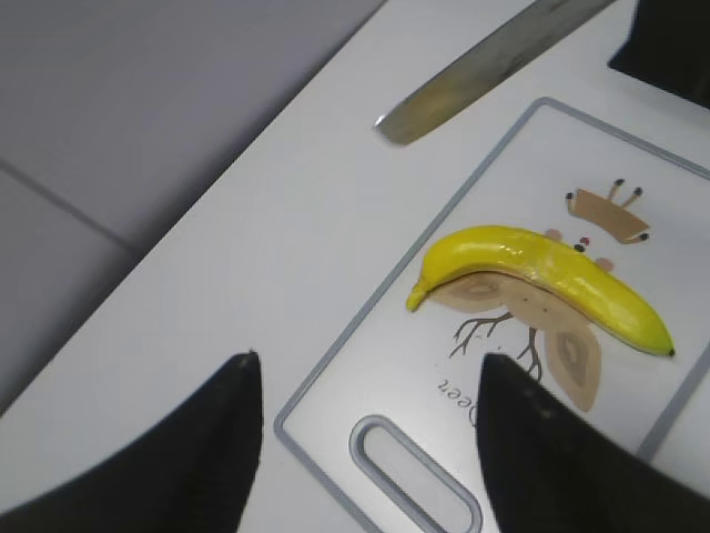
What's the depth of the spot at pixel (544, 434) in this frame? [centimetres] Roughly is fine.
Roughly 8 centimetres
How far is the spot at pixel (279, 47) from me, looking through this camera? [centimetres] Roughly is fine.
Roughly 54 centimetres
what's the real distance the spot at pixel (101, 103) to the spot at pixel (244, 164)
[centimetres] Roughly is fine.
Roughly 15 centimetres
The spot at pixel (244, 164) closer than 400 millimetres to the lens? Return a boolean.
False
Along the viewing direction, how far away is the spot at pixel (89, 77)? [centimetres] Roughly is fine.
Roughly 43 centimetres
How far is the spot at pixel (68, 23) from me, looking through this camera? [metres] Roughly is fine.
Roughly 0.39 metres
